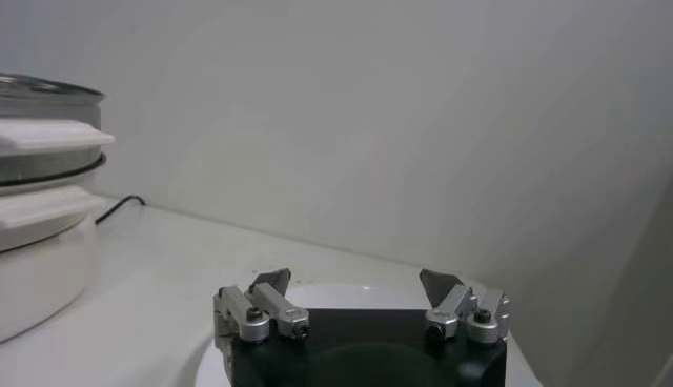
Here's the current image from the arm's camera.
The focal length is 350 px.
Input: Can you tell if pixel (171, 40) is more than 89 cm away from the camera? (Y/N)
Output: N.
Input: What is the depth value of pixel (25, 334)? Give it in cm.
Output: Roughly 32.2 cm.
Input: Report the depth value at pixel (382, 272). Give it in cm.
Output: Roughly 58.0 cm.
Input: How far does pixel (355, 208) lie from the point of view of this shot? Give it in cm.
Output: Roughly 61.6 cm.
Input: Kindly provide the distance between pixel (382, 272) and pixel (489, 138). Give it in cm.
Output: Roughly 28.1 cm.
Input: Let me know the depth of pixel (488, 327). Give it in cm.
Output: Roughly 14.4 cm.
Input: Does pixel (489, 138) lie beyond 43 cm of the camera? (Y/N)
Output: Y.
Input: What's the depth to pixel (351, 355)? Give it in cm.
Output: Roughly 13.0 cm.
